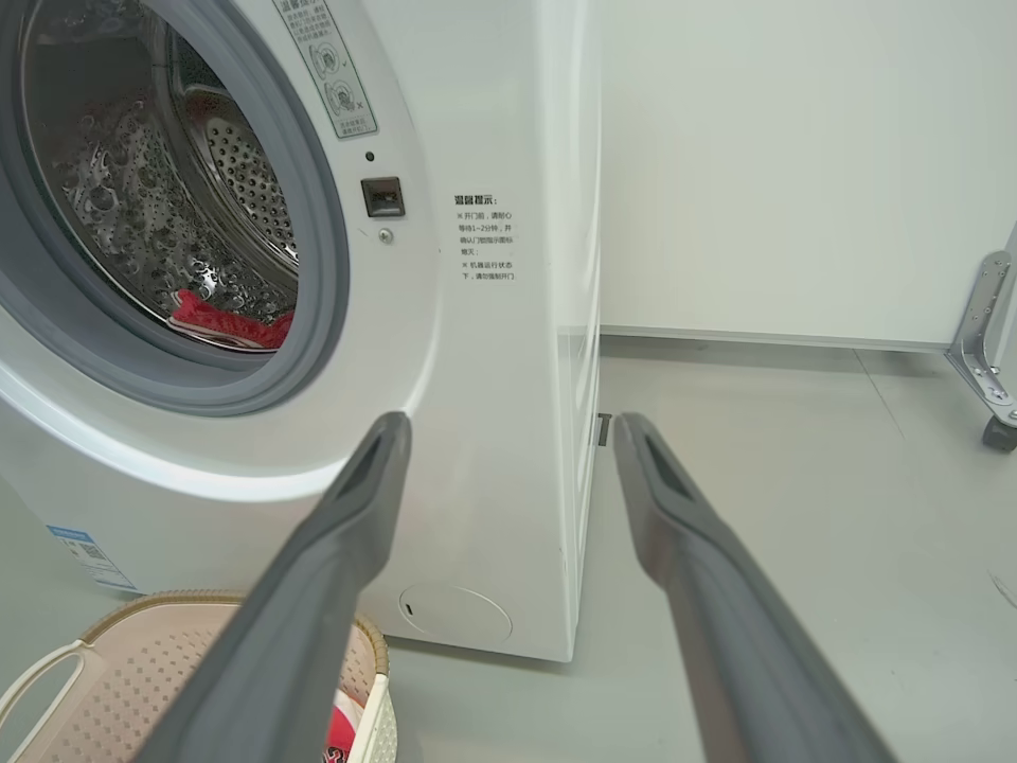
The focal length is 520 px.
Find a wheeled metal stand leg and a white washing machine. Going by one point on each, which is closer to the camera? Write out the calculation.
Wheeled metal stand leg: pixel (969, 356), depth ≈ 76.3 cm
White washing machine: pixel (305, 202), depth ≈ 28.2 cm
Depths: 28.2 < 76.3
Closer to the camera: white washing machine
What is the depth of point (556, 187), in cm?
24.9
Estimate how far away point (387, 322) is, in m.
0.321
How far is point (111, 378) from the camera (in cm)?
40.4
